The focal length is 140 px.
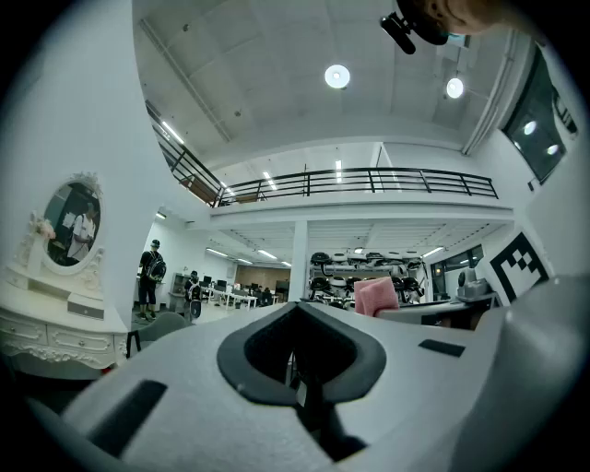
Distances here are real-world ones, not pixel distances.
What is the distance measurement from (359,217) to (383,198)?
575 millimetres

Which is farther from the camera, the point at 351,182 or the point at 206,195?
the point at 206,195

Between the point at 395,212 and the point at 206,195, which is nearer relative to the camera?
the point at 395,212

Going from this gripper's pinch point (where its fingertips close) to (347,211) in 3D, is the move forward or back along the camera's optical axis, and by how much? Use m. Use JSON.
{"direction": "forward", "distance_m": 2.298}

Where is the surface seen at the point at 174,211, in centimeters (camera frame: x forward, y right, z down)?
(296.1, -315.2, -55.3)

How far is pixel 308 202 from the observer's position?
8.574 ft

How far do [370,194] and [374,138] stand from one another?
2.17m

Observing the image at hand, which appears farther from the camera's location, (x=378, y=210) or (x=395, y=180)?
(x=395, y=180)

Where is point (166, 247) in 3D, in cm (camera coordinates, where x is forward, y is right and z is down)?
(304.7, -357.4, 41.5)

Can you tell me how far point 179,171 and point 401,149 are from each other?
5429 mm

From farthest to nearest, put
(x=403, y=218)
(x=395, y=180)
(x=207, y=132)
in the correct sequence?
(x=207, y=132), (x=395, y=180), (x=403, y=218)

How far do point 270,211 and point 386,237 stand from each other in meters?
3.07

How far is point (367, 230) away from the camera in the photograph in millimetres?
3372

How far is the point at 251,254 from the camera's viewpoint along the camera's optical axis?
19.840 feet

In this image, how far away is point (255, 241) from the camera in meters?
5.01

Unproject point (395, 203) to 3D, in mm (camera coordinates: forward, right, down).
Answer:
(2205, 1829, -539)

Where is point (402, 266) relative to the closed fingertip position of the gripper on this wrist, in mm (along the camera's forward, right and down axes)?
(1772, 1716, 498)

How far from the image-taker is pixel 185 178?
255.9 centimetres

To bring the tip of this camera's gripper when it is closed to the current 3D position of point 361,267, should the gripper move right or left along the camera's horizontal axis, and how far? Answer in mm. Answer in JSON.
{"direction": "right", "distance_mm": 1085}

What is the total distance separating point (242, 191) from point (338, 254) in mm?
3008

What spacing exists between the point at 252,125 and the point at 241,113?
0.51 metres

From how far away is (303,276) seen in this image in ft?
7.14

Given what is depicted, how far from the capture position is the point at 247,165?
4.67m

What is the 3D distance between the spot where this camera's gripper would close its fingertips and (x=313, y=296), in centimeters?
222.0

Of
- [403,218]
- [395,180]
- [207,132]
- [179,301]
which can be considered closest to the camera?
[403,218]

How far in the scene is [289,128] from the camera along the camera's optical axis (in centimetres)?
358.7

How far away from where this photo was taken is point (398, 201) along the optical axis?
213.5cm
